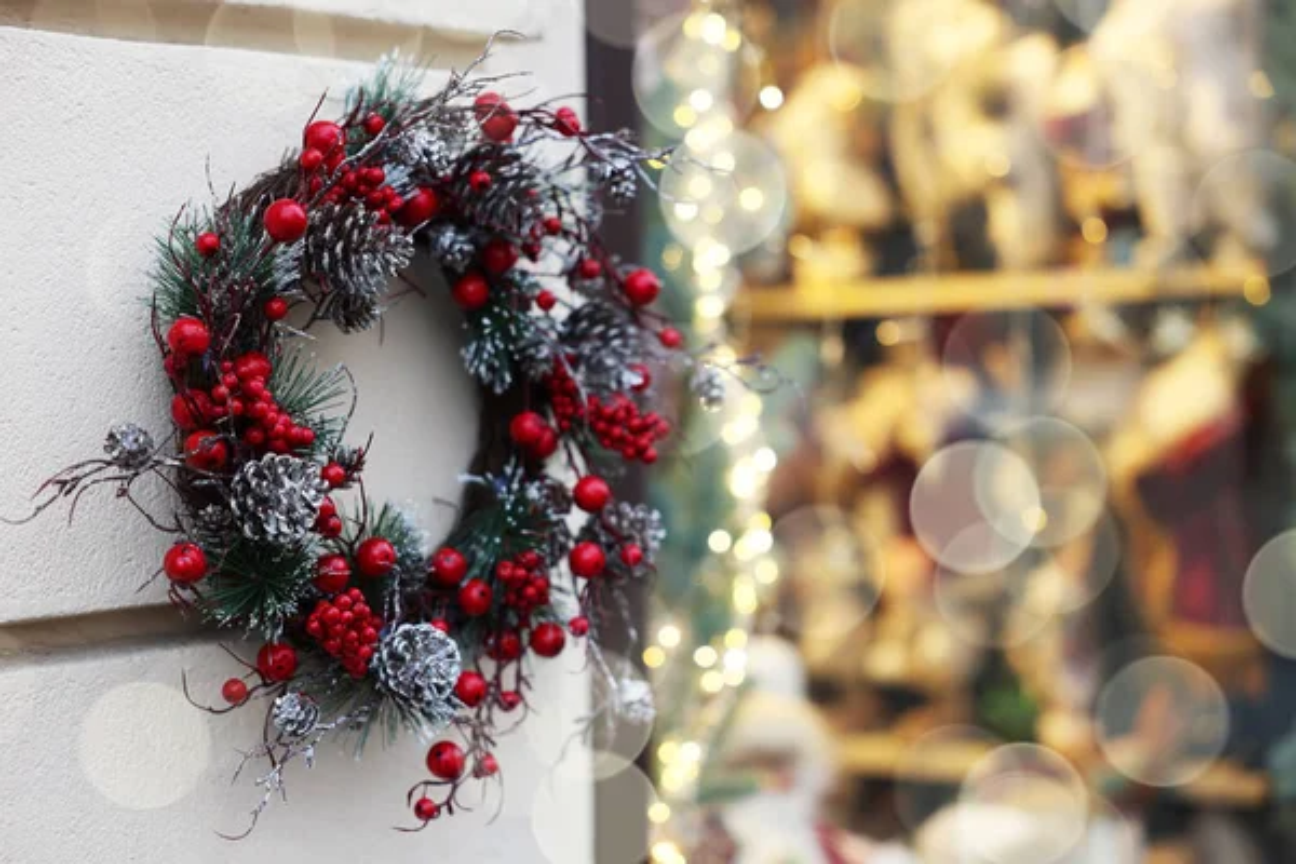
Query: Could you work out the distance between the red berry cluster at pixel (608, 417) and the christmas wreath at pixel (294, 424)? [inches]
Result: Approximately 8.2 inches
Query: How far is the pine cone at pixel (353, 260) to the spot at pixel (197, 422)? [inches]
Result: Approximately 4.4 inches
Query: Estimate depth: the spot at pixel (171, 113). [inches]
Result: Approximately 44.9 inches
Query: depth from camera for the christmas wreath at pixel (294, 424)
[inches]
Result: Approximately 42.8 inches
Query: Please tell me the depth of the red berry cluster at pixel (608, 417) as seen from the camera. [inches]
Result: Approximately 48.3 inches
